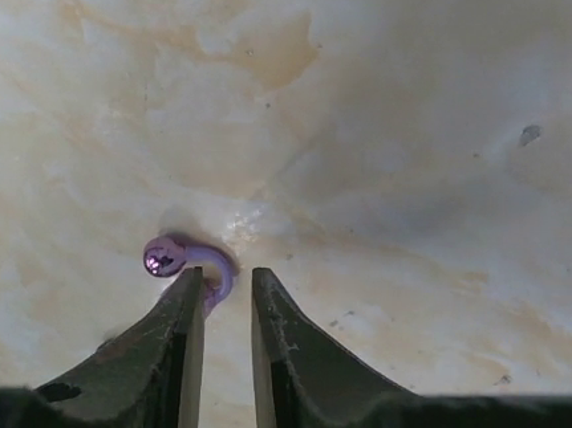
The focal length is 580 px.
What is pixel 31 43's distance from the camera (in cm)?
14.5

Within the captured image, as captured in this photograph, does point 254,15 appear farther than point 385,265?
No

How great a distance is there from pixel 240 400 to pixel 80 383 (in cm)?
16.0

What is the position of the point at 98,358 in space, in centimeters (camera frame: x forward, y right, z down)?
(8.6, -2.9, 2.2)

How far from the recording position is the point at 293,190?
0.153 m

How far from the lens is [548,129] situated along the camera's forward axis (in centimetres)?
12.5

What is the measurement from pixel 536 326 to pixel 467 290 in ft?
0.070

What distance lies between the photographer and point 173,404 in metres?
0.072

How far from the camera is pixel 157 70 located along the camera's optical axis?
0.463 feet

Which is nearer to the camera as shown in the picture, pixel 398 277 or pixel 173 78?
pixel 173 78

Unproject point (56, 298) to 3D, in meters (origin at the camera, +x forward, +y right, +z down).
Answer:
(0.216, -0.089, 0.033)

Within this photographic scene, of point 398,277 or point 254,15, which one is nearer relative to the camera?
point 254,15

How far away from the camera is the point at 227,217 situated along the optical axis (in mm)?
166

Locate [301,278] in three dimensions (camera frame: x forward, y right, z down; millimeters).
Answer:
(173, 4, 19)

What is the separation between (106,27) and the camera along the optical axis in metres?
0.137

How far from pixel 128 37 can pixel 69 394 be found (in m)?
0.096

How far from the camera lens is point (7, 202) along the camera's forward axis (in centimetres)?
18.8

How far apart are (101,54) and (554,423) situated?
0.443 ft

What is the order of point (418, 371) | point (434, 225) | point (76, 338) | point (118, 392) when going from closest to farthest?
point (118, 392) → point (434, 225) → point (418, 371) → point (76, 338)

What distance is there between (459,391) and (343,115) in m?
0.102

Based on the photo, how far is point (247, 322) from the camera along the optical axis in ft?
0.632

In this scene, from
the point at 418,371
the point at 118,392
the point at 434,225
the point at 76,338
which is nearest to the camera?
the point at 118,392

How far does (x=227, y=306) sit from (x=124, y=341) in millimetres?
100
